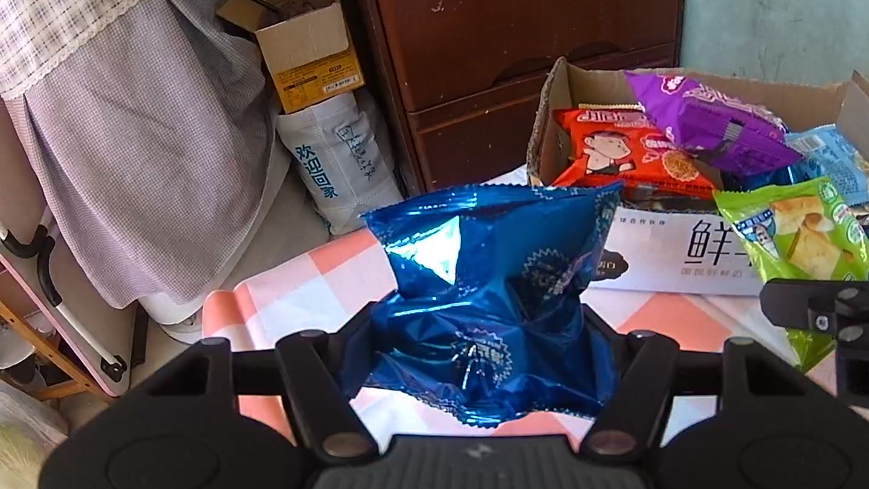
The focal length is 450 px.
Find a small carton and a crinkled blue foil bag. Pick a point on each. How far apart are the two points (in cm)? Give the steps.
Small carton: at (671, 251), depth ~ 23.3 cm
Crinkled blue foil bag: at (479, 332), depth ~ 11.4 cm
Gap in the image plane ~ 10.6 cm
Depth gap = 23.3 - 11.4 = 11.9 cm
Distance = sqrt(gap in the image plane**2 + depth gap**2) = sqrt(10.6**2 + 11.9**2) = 15.9 cm
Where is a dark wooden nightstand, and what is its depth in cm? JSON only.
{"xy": [462, 13], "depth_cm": 48.0}
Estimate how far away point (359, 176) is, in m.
0.711
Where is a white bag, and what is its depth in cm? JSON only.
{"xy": [344, 168], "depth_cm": 69.0}
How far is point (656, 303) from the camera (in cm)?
25.5
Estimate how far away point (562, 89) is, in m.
0.351
